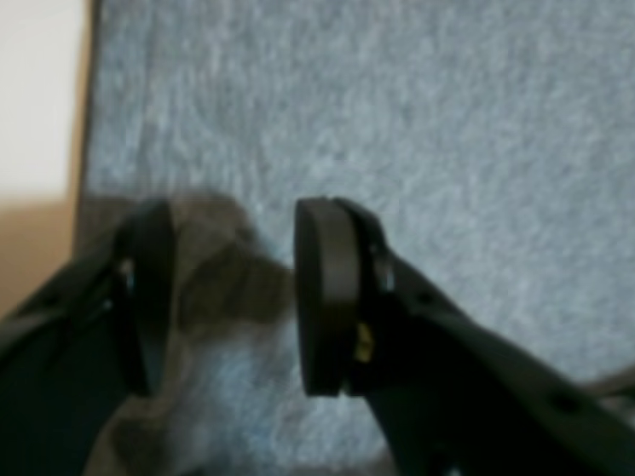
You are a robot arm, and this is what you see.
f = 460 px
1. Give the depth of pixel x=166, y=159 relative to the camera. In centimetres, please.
~11.9 centimetres
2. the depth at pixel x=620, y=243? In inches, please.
~7.0 inches
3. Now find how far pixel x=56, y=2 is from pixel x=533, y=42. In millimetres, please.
~146 millimetres
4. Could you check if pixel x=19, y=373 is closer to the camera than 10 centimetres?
yes
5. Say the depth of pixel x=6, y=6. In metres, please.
~0.107 metres
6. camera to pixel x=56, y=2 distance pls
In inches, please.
~4.4 inches
